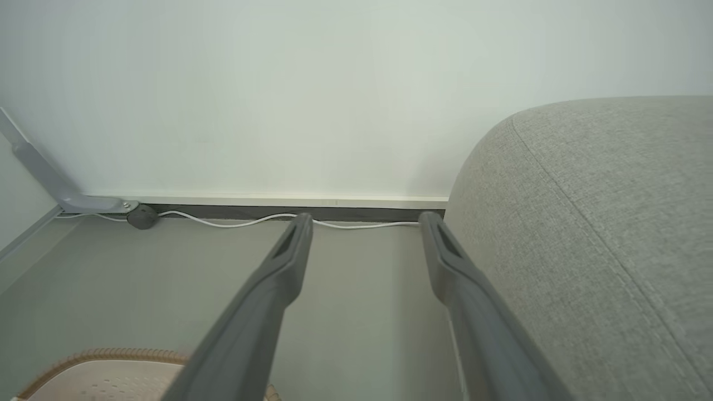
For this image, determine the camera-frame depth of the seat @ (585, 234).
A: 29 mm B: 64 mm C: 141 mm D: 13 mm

C

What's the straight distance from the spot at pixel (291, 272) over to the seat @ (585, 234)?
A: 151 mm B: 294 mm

A

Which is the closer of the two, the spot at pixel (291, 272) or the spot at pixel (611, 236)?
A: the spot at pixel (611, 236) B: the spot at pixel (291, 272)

B

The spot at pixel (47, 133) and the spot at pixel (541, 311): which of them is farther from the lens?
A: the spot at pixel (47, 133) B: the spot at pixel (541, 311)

A

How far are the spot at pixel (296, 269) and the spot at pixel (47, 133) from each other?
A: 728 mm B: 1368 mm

A

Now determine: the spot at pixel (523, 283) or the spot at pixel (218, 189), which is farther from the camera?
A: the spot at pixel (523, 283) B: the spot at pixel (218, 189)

B

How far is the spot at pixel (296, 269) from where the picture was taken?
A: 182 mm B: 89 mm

B

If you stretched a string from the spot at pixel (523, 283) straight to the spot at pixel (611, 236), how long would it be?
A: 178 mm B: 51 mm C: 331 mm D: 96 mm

B

